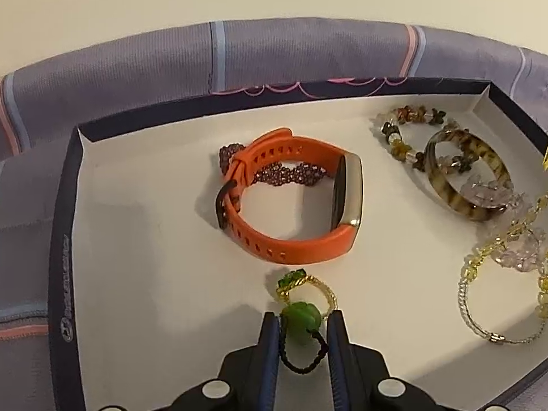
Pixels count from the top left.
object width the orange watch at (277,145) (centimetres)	6
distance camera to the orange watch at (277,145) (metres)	0.17
